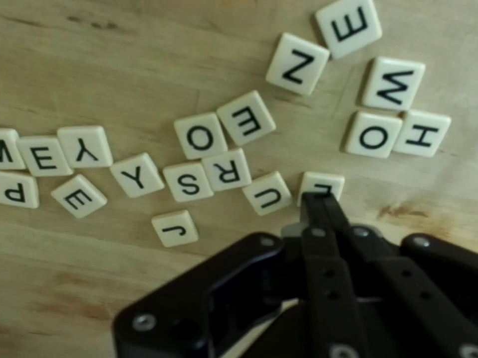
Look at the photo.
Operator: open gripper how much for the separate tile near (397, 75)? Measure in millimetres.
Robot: 19 millimetres
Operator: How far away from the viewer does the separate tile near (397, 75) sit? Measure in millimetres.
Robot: 136 millimetres
